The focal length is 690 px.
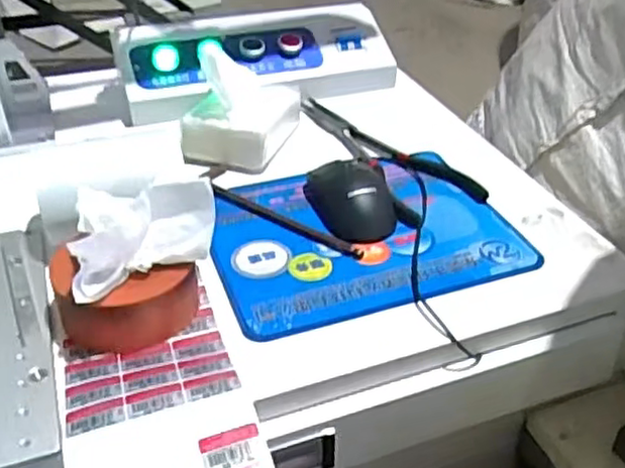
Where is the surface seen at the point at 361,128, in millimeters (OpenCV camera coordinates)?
(54, -116, 756)

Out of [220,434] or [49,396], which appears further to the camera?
[49,396]

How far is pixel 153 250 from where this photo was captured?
49.1cm

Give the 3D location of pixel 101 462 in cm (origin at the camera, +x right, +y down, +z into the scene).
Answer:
(-12.0, 13.0, 39.8)

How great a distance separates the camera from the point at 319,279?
1.806ft

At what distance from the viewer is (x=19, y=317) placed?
50.6 centimetres

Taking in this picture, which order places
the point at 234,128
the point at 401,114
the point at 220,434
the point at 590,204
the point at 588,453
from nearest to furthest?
1. the point at 220,434
2. the point at 588,453
3. the point at 234,128
4. the point at 401,114
5. the point at 590,204

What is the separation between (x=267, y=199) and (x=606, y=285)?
30.5cm

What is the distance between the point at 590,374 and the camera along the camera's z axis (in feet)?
1.856

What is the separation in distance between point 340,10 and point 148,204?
18.99 inches

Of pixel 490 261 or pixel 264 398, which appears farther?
pixel 490 261

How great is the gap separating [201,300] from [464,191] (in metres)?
0.271

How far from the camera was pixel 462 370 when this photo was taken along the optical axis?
0.506m

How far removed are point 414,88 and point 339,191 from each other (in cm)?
29.7

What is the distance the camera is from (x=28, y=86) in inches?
30.42

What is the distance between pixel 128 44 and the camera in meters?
0.791

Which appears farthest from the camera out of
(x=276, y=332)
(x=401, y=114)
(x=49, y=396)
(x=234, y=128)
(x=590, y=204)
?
(x=590, y=204)

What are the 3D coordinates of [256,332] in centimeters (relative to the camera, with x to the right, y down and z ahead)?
(-4.0, 7.1, 50.3)

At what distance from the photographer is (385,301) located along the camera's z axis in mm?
527

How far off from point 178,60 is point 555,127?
493 millimetres

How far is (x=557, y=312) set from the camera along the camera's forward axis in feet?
1.754

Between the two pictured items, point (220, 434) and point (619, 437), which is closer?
point (220, 434)

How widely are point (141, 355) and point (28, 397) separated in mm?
74
